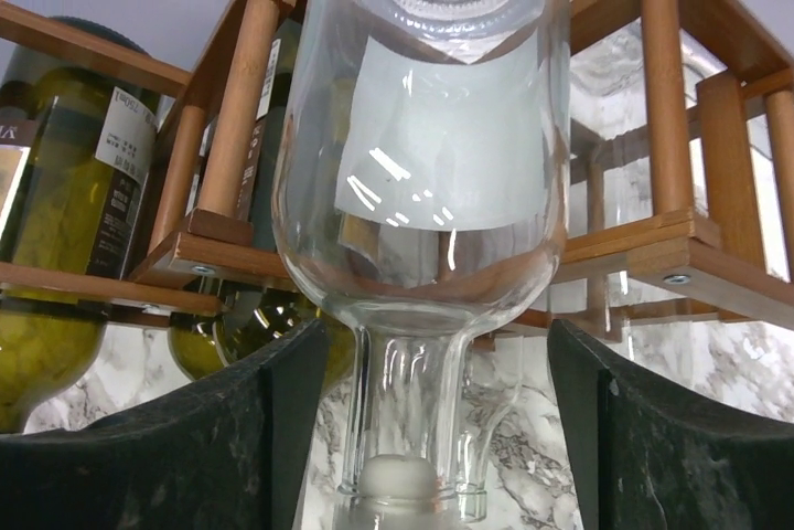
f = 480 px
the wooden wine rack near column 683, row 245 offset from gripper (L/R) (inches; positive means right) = 2.8
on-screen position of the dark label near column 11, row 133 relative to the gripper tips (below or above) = above
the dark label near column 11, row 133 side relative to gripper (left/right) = left
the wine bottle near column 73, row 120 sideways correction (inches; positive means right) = -7.9
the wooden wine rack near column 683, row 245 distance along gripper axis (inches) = 0.4
